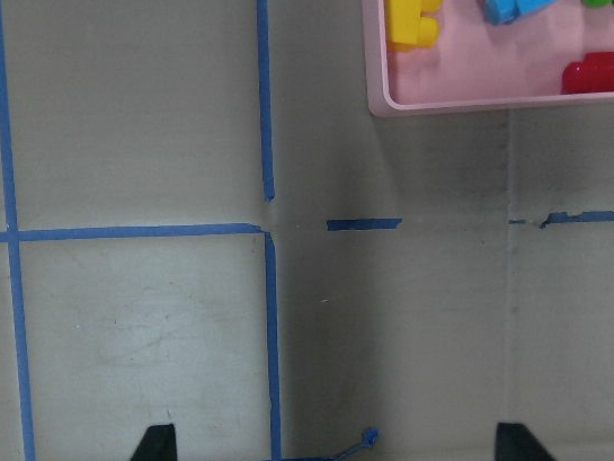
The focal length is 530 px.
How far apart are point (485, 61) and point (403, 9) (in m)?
0.10

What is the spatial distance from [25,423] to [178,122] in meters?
0.33

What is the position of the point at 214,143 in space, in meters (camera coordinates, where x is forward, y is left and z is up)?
(0.495, 0.087, 0.081)

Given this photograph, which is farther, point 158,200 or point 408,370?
point 408,370

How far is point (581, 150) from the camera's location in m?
0.52

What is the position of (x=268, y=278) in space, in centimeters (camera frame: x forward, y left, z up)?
(51.4, 3.7, -4.7)

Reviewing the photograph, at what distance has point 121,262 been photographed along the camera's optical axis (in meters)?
0.50

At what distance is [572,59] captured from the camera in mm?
511

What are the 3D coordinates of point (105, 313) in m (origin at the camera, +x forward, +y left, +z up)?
(0.506, 0.194, -0.080)

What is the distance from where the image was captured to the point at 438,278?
20.73 inches

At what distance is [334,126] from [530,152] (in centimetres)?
19.5

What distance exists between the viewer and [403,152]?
509 mm

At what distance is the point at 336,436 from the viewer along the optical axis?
1.760ft

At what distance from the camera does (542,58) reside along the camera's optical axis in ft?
1.67

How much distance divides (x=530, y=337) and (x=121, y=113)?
1.506 feet

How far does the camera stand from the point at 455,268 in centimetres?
52.7

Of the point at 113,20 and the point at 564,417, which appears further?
the point at 564,417

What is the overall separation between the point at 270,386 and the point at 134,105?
0.983ft

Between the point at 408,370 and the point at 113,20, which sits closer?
the point at 113,20

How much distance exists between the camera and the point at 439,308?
0.53 m

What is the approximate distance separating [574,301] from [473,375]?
0.13 m
